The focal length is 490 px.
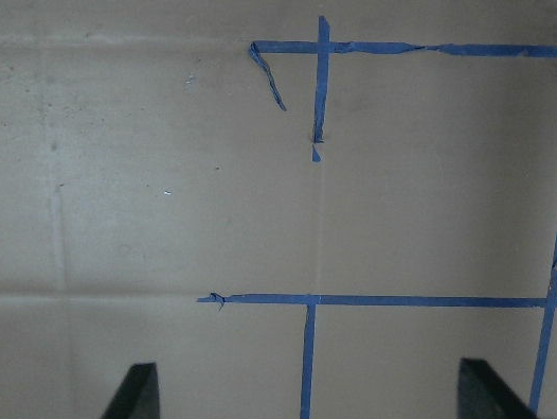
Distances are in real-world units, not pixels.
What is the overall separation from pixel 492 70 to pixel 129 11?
327 mm

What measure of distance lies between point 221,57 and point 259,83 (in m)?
0.040

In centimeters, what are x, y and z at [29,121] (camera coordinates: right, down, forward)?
(-22.8, -8.0, 44.4)

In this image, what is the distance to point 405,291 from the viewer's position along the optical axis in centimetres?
49.5

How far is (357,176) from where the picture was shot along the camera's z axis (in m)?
0.465

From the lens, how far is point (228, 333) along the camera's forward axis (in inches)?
19.79

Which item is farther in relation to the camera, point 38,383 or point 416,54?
point 38,383

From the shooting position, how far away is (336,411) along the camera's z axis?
0.528 m

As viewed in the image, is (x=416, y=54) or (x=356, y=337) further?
(x=356, y=337)

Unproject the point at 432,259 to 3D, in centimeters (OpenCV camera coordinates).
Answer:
(15.1, 4.9, 48.7)

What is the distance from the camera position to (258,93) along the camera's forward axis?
1.455ft

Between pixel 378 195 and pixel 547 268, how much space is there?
0.187m

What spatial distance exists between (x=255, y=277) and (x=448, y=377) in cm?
22.8

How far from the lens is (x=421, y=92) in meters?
0.447

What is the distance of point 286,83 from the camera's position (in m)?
0.442

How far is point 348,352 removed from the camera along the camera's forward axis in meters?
0.511

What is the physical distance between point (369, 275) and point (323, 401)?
0.147 metres

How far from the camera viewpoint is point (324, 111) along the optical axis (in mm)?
449

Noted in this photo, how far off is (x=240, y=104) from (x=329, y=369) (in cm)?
28.4

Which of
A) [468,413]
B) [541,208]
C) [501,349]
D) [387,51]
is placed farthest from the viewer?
[501,349]

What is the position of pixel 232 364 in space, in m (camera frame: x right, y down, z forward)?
(-0.048, 0.159, 0.512)

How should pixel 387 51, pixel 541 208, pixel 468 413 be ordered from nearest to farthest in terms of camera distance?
pixel 468 413 → pixel 387 51 → pixel 541 208
